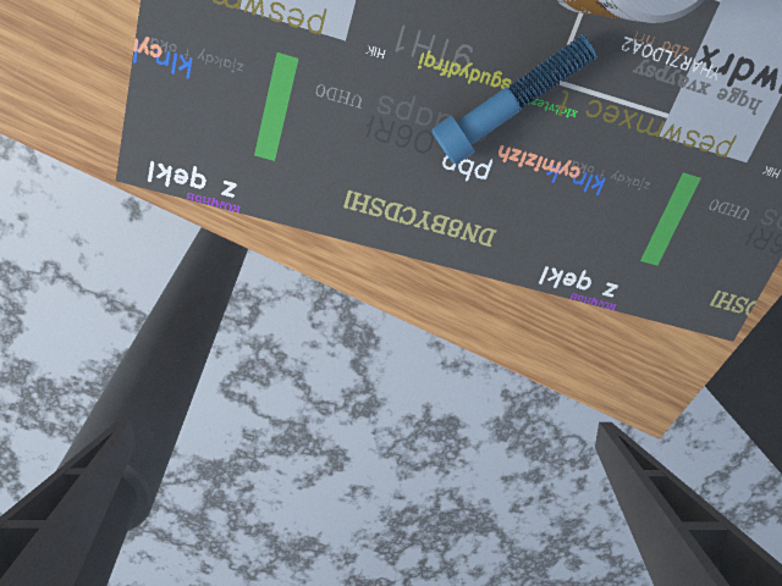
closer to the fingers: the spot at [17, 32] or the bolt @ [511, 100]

the bolt @ [511, 100]

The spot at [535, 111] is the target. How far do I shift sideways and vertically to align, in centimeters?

12.2 centimetres right, 1.9 centimetres up

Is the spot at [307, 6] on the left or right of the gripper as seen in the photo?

left

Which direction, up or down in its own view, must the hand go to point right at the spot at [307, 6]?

up

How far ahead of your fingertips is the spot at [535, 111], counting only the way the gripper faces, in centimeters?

around 38.2 centimetres

